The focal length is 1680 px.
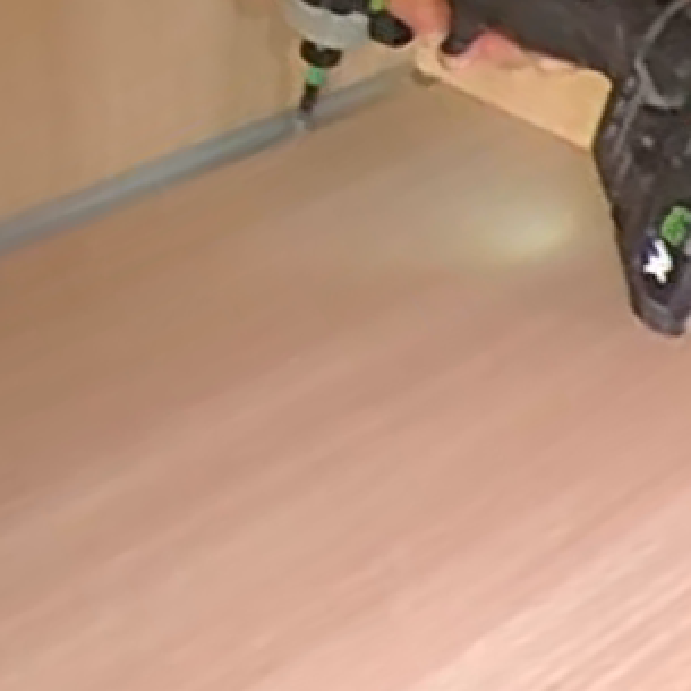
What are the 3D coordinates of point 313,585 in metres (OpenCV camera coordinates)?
(-0.010, 0.073, 0.512)

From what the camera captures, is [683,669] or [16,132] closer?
[683,669]

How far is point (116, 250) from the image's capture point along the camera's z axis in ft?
2.116

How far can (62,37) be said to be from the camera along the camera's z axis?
25.48 inches

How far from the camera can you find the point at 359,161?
2.402ft

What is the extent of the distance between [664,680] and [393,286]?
0.212m

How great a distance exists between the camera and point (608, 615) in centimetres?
51.3

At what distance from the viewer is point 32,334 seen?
0.598 m

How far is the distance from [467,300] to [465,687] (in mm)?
205

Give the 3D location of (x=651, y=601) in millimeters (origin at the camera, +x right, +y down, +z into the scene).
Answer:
(95, 79, 520)

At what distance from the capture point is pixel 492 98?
2.570 feet

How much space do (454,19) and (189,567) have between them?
0.252m

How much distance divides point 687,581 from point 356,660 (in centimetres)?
11.3

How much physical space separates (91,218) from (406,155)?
0.148m

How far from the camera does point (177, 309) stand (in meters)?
0.616

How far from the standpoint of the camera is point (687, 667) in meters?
0.499

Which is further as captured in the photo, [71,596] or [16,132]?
[16,132]

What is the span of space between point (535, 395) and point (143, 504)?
0.499 ft

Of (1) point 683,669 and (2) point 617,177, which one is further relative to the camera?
(2) point 617,177

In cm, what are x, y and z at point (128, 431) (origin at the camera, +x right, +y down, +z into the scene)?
(-7.3, 2.9, 56.5)

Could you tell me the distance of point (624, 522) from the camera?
0.549 metres
